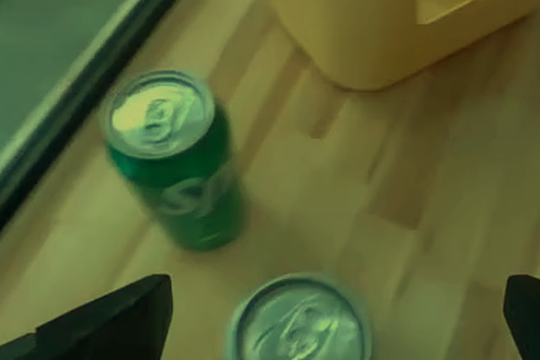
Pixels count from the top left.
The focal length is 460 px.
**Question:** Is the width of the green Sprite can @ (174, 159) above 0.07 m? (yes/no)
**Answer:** no

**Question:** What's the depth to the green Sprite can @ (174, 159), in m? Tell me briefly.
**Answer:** Close to 0.220 m.

